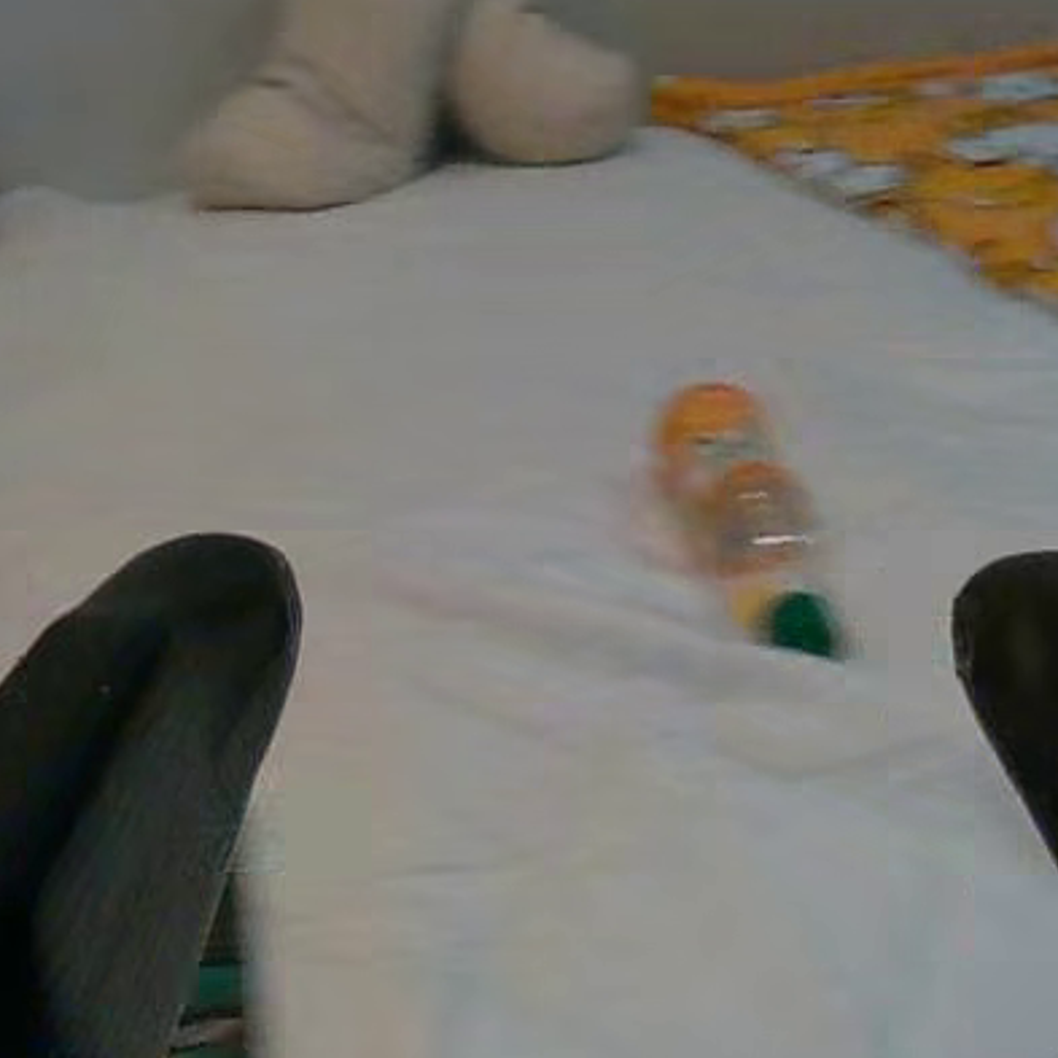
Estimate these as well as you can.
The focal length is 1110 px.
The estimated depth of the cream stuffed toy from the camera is 108.6 centimetres.
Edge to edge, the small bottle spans 6.3 centimetres.
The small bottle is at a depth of 49.6 centimetres.
